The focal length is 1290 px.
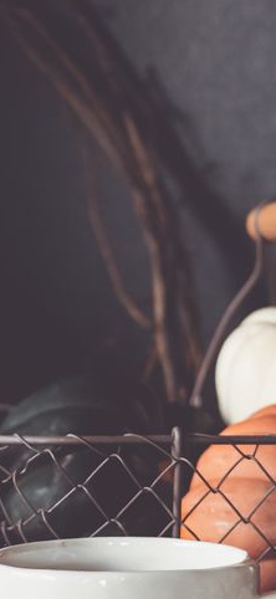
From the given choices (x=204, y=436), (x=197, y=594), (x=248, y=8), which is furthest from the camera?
(x=248, y=8)

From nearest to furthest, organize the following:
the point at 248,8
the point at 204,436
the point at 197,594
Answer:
the point at 197,594, the point at 204,436, the point at 248,8

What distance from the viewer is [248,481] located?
707 mm

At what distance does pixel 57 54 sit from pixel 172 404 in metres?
0.46

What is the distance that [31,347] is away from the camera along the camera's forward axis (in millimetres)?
1222

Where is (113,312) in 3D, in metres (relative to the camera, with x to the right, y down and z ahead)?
(-0.02, 0.01, 1.23)

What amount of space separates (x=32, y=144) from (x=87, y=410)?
0.48m

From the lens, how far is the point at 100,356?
4.01 feet

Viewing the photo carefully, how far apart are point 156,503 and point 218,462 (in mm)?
57

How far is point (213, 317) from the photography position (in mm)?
1223

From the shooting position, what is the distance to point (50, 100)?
1257mm

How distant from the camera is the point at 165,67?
49.2 inches

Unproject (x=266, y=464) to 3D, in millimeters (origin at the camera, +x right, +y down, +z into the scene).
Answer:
(71, 91, 708)

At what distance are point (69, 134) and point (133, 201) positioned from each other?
97mm

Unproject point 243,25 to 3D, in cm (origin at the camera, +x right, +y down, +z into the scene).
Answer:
(10, -25, 122)

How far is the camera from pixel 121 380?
0.89 m

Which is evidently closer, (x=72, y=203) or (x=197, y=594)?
(x=197, y=594)

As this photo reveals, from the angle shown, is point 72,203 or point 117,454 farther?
point 72,203

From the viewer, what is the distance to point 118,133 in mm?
1209

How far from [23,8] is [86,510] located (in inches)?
24.1

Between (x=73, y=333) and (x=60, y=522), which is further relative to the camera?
(x=73, y=333)

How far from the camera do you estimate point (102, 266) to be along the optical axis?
4.06 ft

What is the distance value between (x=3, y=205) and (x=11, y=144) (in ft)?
0.19
